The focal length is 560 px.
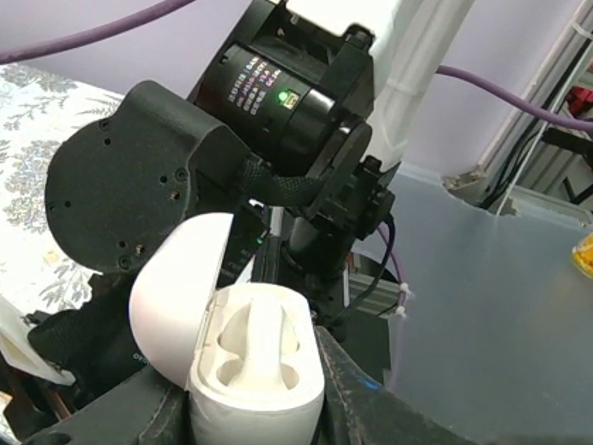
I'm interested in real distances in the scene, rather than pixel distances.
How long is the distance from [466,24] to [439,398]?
45.7 cm

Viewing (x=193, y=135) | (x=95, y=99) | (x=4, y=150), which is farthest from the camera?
(x=95, y=99)

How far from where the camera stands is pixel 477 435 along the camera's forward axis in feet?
1.541

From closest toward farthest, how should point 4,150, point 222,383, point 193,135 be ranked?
point 222,383 → point 193,135 → point 4,150

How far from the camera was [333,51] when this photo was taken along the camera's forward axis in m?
0.261

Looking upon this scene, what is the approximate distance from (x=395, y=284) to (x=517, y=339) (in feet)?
0.468

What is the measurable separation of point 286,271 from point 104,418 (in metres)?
0.462

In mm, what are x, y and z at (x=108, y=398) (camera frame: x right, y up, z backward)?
(-32, -30, -89)

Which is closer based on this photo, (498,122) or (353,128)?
(353,128)

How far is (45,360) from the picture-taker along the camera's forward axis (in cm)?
23.0

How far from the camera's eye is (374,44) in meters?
0.263

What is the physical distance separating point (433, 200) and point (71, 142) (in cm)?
63.3

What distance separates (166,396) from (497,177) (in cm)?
76.2

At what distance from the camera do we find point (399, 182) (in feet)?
2.565

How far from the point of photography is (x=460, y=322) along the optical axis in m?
0.584

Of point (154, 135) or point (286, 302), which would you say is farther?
point (154, 135)

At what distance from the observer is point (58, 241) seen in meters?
0.190

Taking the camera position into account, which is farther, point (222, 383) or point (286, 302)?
point (286, 302)

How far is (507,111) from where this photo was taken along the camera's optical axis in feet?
2.534

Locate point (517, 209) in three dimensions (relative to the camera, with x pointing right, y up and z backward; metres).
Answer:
(0.318, 0.018, -0.825)

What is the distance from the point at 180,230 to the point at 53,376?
0.489 feet

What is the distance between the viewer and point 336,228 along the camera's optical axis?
51.2cm

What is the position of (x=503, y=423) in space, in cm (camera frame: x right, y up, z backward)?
(18.4, -17.8, -49.0)
